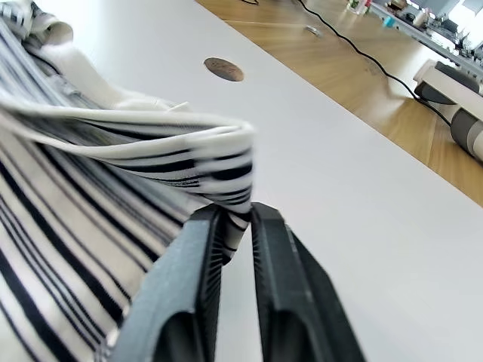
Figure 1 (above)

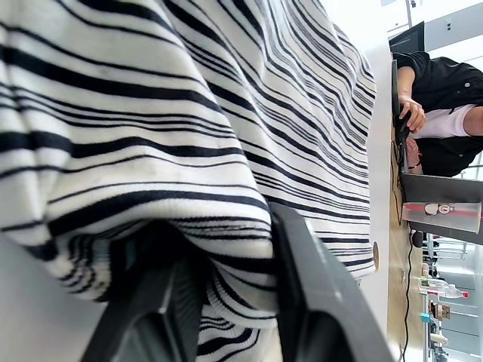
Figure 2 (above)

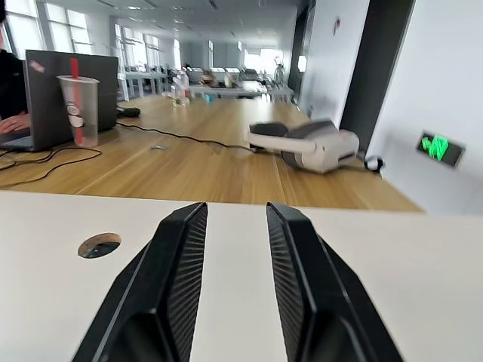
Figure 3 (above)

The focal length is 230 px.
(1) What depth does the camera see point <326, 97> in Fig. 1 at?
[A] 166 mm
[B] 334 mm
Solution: B
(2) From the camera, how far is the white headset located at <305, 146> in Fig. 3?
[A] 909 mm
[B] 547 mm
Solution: B
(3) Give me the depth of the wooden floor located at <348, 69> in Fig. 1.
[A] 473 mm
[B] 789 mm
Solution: A
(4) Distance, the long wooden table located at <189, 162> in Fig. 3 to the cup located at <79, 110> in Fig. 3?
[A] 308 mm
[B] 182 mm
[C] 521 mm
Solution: A
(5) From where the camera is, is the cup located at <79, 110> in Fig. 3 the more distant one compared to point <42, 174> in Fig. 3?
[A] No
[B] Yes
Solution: B
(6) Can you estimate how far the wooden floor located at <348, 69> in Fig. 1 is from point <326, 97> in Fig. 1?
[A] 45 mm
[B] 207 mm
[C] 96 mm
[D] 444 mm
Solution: B
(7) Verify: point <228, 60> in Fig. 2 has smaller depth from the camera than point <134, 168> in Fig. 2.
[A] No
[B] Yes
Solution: A
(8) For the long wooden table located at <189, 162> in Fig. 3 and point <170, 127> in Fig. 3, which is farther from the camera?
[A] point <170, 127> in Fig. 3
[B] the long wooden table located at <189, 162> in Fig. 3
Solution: A
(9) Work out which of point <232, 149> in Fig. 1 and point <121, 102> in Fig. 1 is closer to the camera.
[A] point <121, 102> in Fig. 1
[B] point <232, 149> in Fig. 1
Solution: B
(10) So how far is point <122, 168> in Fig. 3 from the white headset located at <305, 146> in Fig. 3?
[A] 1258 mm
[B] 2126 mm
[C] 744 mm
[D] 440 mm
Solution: D
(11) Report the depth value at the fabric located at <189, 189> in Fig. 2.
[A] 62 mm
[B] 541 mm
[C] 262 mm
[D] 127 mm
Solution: A
